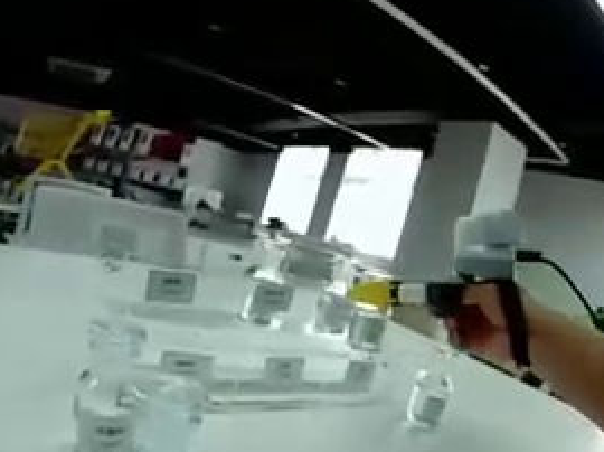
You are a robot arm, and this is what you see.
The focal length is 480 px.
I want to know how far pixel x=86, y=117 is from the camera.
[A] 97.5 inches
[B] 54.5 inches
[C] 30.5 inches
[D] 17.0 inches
[A]
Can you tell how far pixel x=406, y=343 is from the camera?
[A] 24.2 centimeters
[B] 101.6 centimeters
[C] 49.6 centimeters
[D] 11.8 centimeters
[B]
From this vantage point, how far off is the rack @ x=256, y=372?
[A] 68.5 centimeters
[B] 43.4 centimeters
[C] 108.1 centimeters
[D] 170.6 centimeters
[B]
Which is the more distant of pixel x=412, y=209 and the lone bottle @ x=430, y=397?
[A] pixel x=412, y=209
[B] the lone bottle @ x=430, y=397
[A]
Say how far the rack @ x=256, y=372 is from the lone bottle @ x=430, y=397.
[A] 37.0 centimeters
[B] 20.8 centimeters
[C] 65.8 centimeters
[B]
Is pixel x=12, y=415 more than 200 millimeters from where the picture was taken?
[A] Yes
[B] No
[A]
